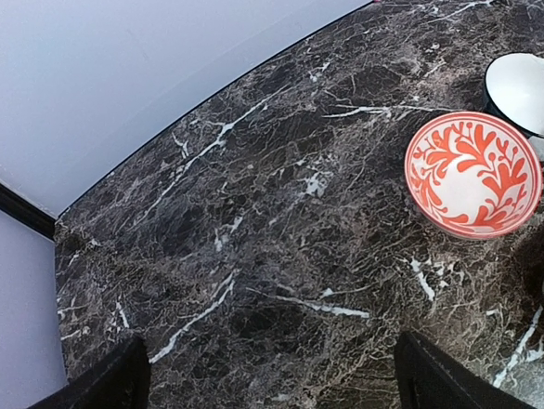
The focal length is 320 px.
Question: Suppose a camera move to centre the orange-patterned bowl located at x=474, y=175 is too large. Which side of centre will the orange-patterned bowl located at x=474, y=175 end up on, left or right?
Options: right | left
Answer: left

Question: Tapping the white bowl located at x=534, y=94 on its left edge sends it which way, away from the centre or toward the centre of the image?
Options: toward the centre | away from the centre
Answer: away from the centre

